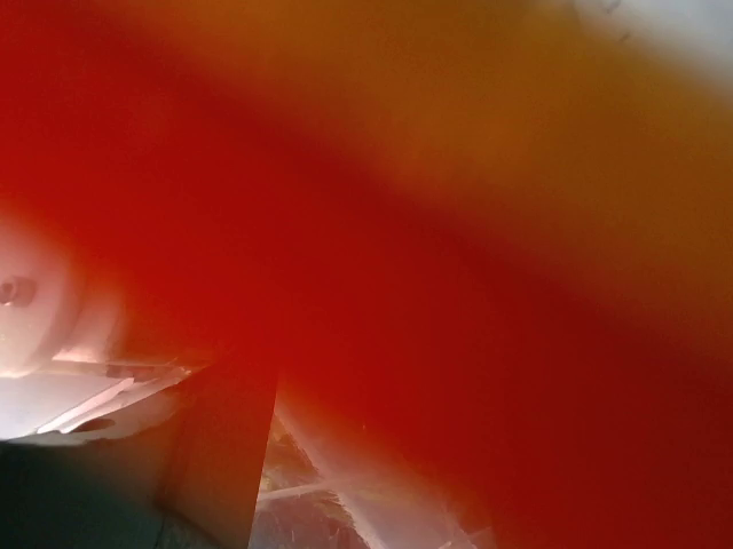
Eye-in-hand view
How far is it from the spot at [234, 493] over to the spot at [131, 469]?
(a) 5.0 cm
(b) 19.2 cm
(c) 37.7 cm
(d) 9.8 cm
=> (a)
What distance separates the spot at [184, 493] from the spot at [170, 519] in cm?
=> 0.5 cm
Work out how far the spot at [170, 519] is from the camera's viewpoint.
(a) 7.2 cm
(b) 4.3 cm
=> (a)
What's the depth of the spot at [37, 501] in this frame?
(a) 4.8 cm
(b) 7.5 cm
=> (a)
What's the distance from my viewpoint to the spot at [231, 463]?
(a) 5.8 cm
(b) 10.2 cm
=> (b)
Compute the depth of the spot at [184, 493] in camera coordinates.
(a) 4.3 cm
(b) 13.5 cm
(c) 24.0 cm
(d) 7.6 cm
=> (d)
distance from camera to the spot at [234, 493]?
(a) 22.3 cm
(b) 48.1 cm
(c) 10.3 cm
=> (c)
How far are the spot at [37, 501] and the spot at [178, 483] from each other?
(a) 5.9 cm
(b) 2.8 cm
=> (b)
